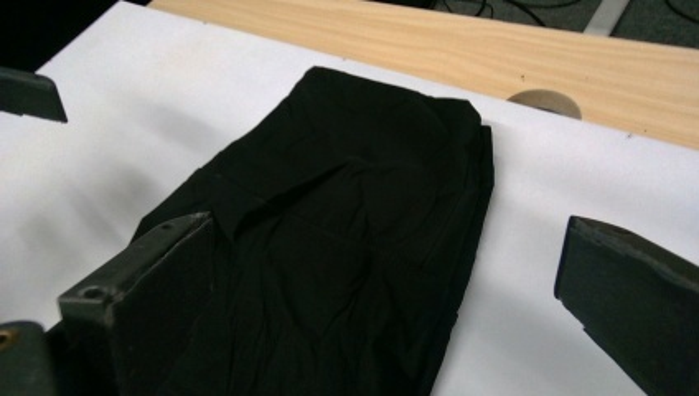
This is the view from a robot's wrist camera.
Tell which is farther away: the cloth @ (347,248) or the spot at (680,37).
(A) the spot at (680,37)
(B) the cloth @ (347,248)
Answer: (A)
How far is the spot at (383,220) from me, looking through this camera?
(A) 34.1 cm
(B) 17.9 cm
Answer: (B)
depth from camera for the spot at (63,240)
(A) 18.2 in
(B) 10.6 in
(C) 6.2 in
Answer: (B)
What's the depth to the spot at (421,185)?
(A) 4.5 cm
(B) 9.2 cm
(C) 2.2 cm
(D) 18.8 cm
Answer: (D)
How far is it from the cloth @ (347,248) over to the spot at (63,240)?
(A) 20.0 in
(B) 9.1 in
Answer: (B)
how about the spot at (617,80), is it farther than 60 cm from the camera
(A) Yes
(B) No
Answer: (B)
